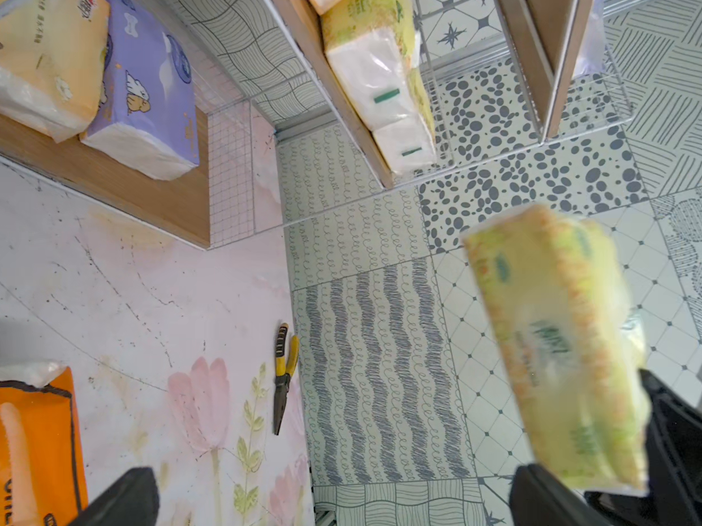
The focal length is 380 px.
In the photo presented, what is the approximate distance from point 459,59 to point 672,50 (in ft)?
1.09

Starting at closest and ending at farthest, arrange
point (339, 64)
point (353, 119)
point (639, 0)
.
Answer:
point (339, 64), point (353, 119), point (639, 0)

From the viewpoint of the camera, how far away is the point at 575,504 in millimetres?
78

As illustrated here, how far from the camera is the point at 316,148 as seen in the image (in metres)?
0.85

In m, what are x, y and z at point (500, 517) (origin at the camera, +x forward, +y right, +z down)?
(0.592, 0.231, 0.371)

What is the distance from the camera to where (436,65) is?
767 mm

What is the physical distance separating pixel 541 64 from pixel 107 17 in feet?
1.25

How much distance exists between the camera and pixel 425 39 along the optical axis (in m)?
0.71

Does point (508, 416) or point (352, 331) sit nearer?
point (508, 416)

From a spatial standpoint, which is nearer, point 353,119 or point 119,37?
point 353,119

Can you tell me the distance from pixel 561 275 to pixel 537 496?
10.5cm

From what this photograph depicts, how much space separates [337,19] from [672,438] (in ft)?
1.05

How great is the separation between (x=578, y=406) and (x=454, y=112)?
0.69 metres

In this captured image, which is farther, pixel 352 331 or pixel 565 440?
pixel 352 331

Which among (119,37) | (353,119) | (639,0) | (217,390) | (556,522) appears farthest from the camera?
(639,0)

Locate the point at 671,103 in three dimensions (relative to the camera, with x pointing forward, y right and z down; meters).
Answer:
(0.633, 0.506, -0.237)

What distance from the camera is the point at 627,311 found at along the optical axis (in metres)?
0.19

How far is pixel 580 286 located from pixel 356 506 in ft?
2.11

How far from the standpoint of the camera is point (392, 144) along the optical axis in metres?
0.36

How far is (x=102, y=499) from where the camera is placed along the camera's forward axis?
0.08m

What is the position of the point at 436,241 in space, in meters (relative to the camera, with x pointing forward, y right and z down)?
(0.714, 0.156, -0.037)

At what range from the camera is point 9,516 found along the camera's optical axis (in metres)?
0.17

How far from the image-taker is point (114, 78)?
0.32 m
